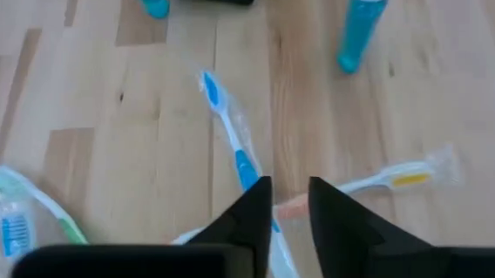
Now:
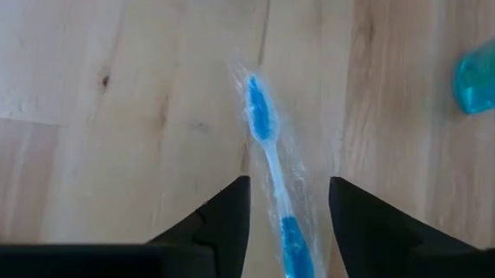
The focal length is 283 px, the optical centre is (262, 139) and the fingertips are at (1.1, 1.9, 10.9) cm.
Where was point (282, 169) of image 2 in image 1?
[233, 126]
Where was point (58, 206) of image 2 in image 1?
[96, 177]
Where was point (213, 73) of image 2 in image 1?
[186, 81]
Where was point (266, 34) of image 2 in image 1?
[215, 53]
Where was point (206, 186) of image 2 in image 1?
[187, 147]
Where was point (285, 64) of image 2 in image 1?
[229, 67]
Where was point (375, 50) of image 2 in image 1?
[283, 50]
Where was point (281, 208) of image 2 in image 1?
[234, 147]
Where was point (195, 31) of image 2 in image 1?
[173, 60]
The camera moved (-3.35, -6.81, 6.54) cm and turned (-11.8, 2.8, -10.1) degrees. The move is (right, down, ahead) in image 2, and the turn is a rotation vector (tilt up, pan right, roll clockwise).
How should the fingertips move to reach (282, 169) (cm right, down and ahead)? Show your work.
Match in image 1: (233, 126)
Lens distortion: small
Without the rotation = (233, 126) rotated by (11.8, -2.8, 10.1) degrees = (226, 60)
Disparity in y = 60 - 169 = -109 px
Pixels from centre = 60 - 139 = -79 px
Depth = (focal length * move down - pixels from centre * move ahead) / disparity = (283 * (-6.81) - (-79) * 6.54) / (-109) = (-1927.23 - (-516.66)) / (-109) = -1410.57 / (-109) = 12.9 cm
Right of the camera = (x - centre x) * depth / focal length = (282 - 262) * 12.9 / 283 = 0.9 cm
Down from the camera = (y - centre y) * depth / focal length = (169 - 139) * 12.9 / 283 = 1.4 cm
Offset = (right, down, depth) - fingertips = (0.9, 1.4, 12.9) - (1.1, 1.9, 10.9) = (-0.2, -0.5, 2.0) cm
Would the fingertips close on that exact spot? no
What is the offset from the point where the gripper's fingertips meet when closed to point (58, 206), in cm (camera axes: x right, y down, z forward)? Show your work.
Match in image 1: (96, 177)
Lens distortion: small
Without the rotation = (96, 177) rotated by (11.8, -2.8, 10.1) degrees = (77, 87)
Disparity in y = 87 - 206 = -119 px
Pixels from centre = 87 - 139 = -52 px
Depth = (focal length * move down - pixels from centre * move ahead) / disparity = (283 * (-6.81) - (-52) * 6.54) / (-119) = (-1927.23 - (-340.08)) / (-119) = -1587.15 / (-119) = 13.3 cm
Right of the camera = (x - centre x) * depth / focal length = (58 - 262) * 13.3 / 283 = -9.6 cm
Down from the camera = (y - centre y) * depth / focal length = (206 - 139) * 13.3 / 283 = 3.1 cm
Offset = (right, down, depth) - fingertips = (-9.6, 3.1, 13.3) - (1.1, 1.9, 10.9) = (-10.7, 1.2, 2.4) cm
Would the fingertips close on that exact spot? no
